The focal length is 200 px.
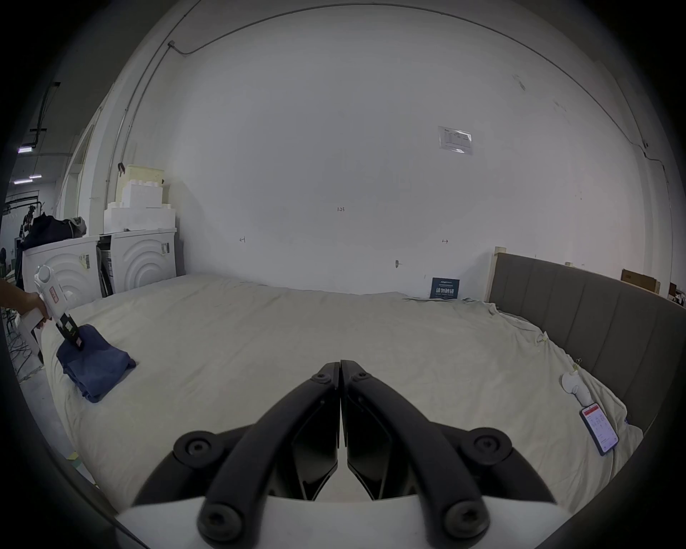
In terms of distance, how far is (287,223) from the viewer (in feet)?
3.83

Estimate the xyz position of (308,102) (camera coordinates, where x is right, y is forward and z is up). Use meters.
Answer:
(-0.227, 0.996, 1.118)

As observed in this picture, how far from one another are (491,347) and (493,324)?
213 millimetres

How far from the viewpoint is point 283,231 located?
1.18 metres

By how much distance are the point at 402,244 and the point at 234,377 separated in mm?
1013

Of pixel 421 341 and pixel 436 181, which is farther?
pixel 436 181

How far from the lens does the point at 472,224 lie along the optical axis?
102.5 centimetres

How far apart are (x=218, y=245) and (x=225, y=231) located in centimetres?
12.2

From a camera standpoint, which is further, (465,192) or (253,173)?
(253,173)

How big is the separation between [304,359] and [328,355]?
0.07 metres

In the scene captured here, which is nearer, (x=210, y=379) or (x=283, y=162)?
(x=210, y=379)

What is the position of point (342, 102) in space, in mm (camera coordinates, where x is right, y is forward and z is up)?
(-7, 973, 1078)

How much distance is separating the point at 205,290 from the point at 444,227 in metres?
1.37

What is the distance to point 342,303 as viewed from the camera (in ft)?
3.04

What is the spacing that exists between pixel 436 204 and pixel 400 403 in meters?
1.18

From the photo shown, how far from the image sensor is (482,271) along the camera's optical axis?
1063mm

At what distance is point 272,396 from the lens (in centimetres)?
34.8

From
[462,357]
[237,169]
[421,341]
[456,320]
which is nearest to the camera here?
[462,357]

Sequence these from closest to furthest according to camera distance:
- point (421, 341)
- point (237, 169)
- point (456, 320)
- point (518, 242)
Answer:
point (421, 341)
point (456, 320)
point (518, 242)
point (237, 169)

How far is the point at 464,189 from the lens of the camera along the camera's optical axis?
99.1 cm

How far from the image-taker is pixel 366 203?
1.09 m

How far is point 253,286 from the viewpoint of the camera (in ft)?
3.63

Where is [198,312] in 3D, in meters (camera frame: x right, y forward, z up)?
(-0.564, 0.652, -0.147)
